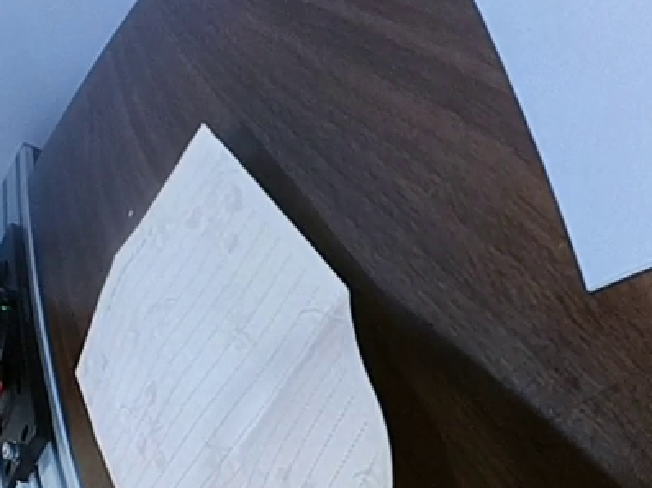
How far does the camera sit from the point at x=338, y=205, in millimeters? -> 172 millimeters.
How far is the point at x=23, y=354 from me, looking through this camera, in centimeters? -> Roughly 29.0 centimeters.
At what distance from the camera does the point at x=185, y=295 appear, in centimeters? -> That's 20.8 centimeters.
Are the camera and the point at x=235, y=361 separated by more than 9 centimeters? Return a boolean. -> True
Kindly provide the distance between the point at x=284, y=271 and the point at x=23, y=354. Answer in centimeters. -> I get 20.7 centimeters.
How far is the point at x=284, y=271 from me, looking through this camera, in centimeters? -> 17.7 centimeters or so.
